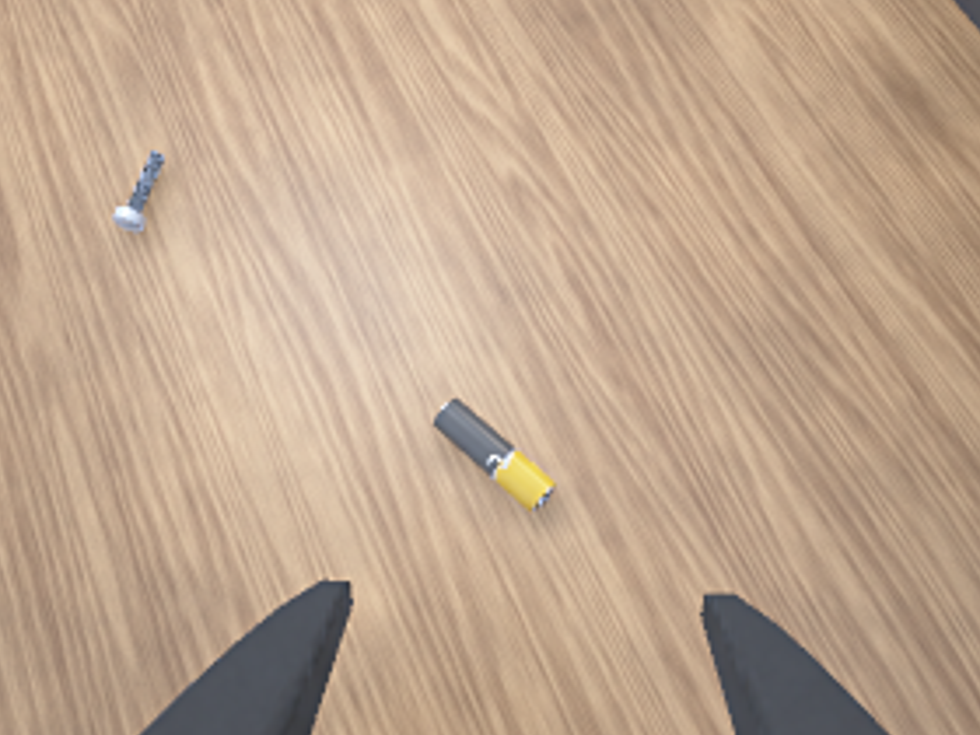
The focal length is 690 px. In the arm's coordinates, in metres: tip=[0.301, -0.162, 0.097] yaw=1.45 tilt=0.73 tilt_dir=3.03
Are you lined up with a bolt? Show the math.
Bolt: pixel (141, 194)
Spot straight below the gripper: (524, 612)
Offset right in the image ~ -0.166 m
Offset up in the image ~ 0.162 m
Image right, in the arm's axes = (cos(yaw), sin(yaw)) = (cos(1.45), sin(1.45)) = (0.121, 0.993)
Image up, in the arm's axes = (-sin(yaw), cos(yaw)) = (-0.993, 0.121)
Move = offset right * image right + offset up * image up = -0.166 * (0.121, 0.993) + 0.162 * (-0.993, 0.121) = (-0.181, -0.145) m
Target = tip + move = (0.301, -0.162) + (-0.181, -0.145) = (0.120, -0.307) m
Distance to move = sqrt((-0.181)**2 + (-0.145)**2) = 0.232 m
Lined up (within 0.02 m)? 0.232 >= 0.02, so no
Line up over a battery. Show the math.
Battery: pixel (495, 453)
Spot straight below the gripper: (524, 612)
Offset right in the image ~ -0.013 m
Offset up in the image ~ 0.055 m
Image right, in the arm's axes = (cos(yaw), sin(yaw)) = (cos(1.45), sin(1.45)) = (0.121, 0.993)
Image up, in the arm's axes = (-sin(yaw), cos(yaw)) = (-0.993, 0.121)
Move = offset right * image right + offset up * image up = -0.013 * (0.121, 0.993) + 0.055 * (-0.993, 0.121) = (-0.056, -0.006) m
Target = tip + move = (0.301, -0.162) + (-0.056, -0.006) = (0.245, -0.168) m
Distance to move = sqrt((-0.056)**2 + (-0.006)**2) = 0.056 m
Already lined up (within 0.02 m)? 0.056 >= 0.02, so no
